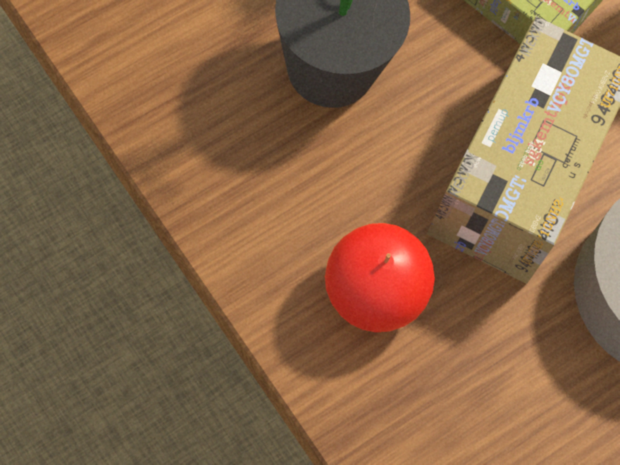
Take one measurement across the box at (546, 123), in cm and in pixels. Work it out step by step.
True span ~ 14.8 cm
Endpoints: (479, 260), (588, 41)
Span in pixels = sqrt((588 - 479)**2 + (260 - 41)**2) = 245 px
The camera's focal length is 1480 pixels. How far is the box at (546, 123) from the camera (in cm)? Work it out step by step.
Distance from the camera = focal length * true span / span in pixels = 1480 * 14.8 / 245 = 89.4 cm
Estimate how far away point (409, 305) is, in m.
0.857
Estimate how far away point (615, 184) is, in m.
0.948
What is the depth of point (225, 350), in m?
1.558
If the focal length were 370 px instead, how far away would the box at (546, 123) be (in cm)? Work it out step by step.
Distance from the camera = focal length * true span / span in pixels = 370 * 14.8 / 245 = 22.4 cm
